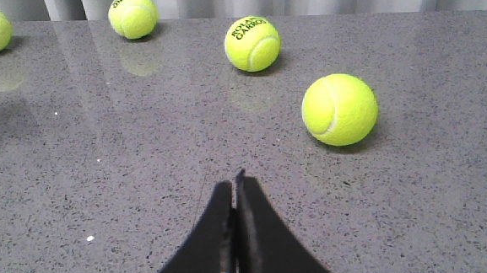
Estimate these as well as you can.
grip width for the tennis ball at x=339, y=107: 66mm
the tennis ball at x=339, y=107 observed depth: 357mm
